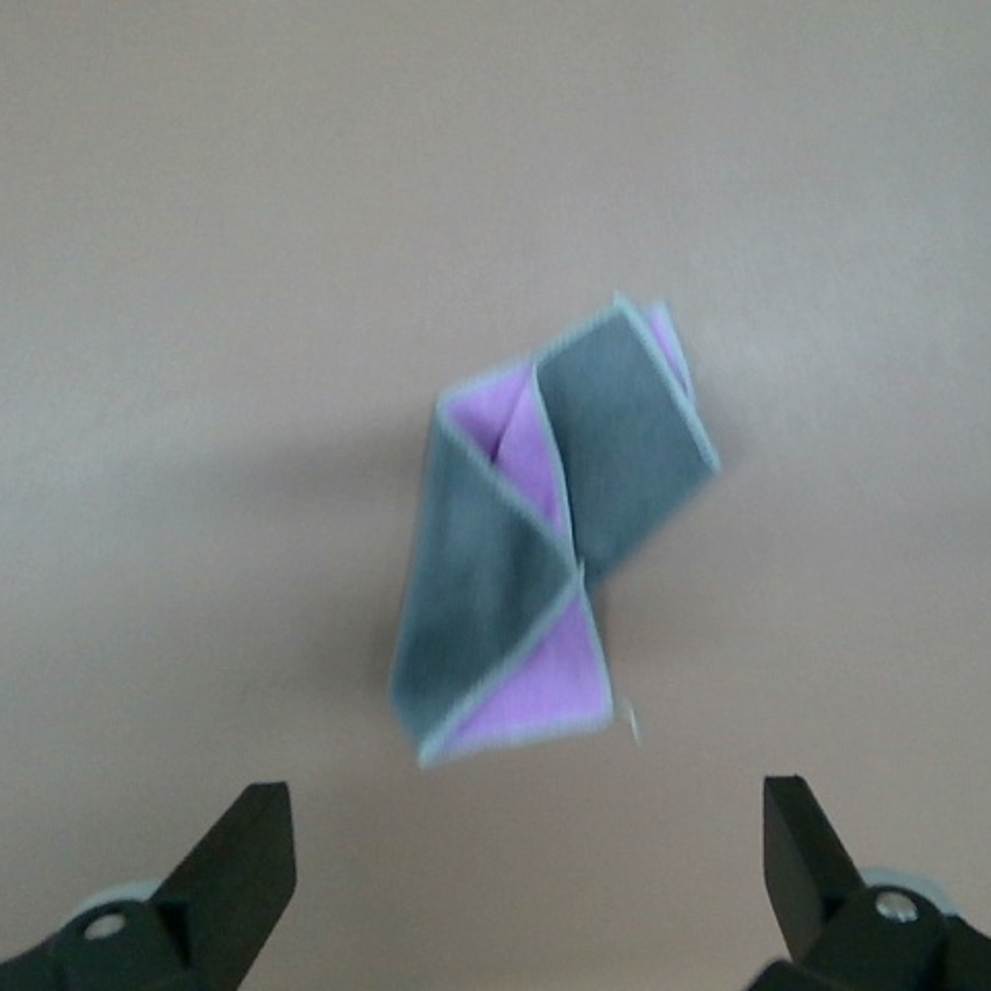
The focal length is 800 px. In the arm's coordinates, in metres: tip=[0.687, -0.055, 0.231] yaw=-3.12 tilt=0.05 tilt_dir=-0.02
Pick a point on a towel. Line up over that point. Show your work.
Towel: pixel (541, 537)
Where the gripper would land: (581, 566)
Gap right in the image ≈ -0.019 m
Gap up in the image ≈ 0.015 m
Image right, in the arm's axes = (cos(yaw), sin(yaw)) = (cos(-3.12), sin(-3.12)) = (-1.000, -0.022)
Image up, in the arm's axes = (-sin(yaw), cos(yaw)) = (0.022, -1.000)
Move = gap right × image right + gap up × image up = -0.019 × (-1.000, -0.022) + 0.015 × (0.022, -1.000) = (0.019, -0.015) m
Target = tip + move = (0.687, -0.055) + (0.019, -0.015) = (0.706, -0.070) m
Length of the move = √(0.019² + (-0.015)²) = 0.024 m
Lined up before moving (within 0.02 m)? 0.024 ≥ 0.02, so no
